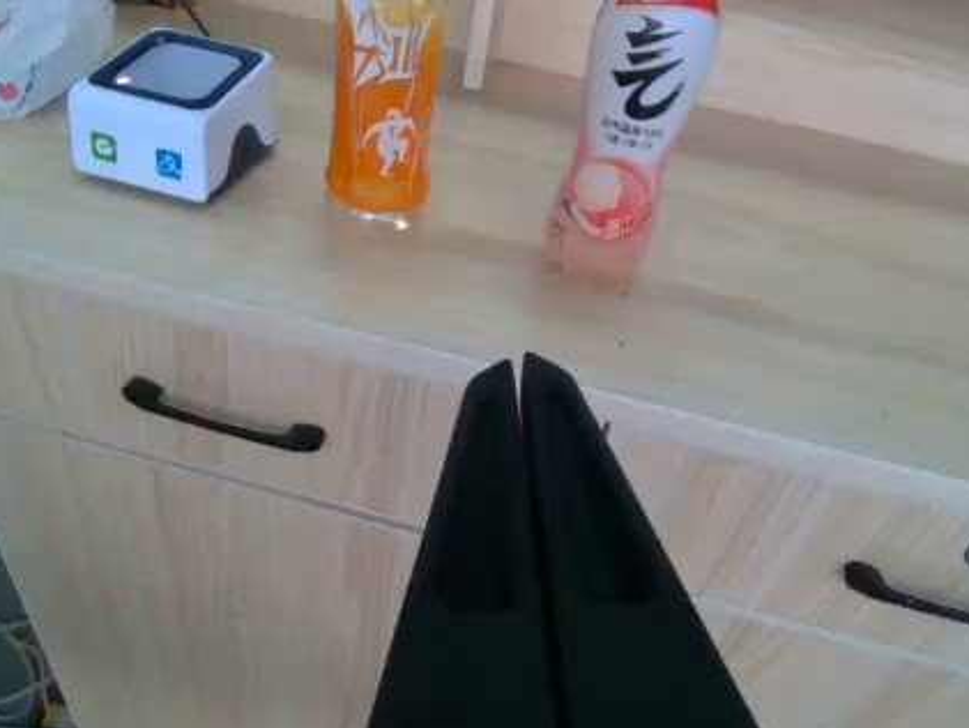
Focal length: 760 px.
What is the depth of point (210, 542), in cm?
53.5
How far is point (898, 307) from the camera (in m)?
0.54
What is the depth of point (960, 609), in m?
0.46
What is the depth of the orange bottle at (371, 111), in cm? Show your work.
Real size: about 5.9 cm
Edges: (334, 109), (433, 116)
Apparent size = sqrt((433 - 334)^2 + (116 - 109)^2) = 99 px
Distance from the camera = focal length * real size / apparent size = 760 * 5.9 / 99 = 45.3 cm
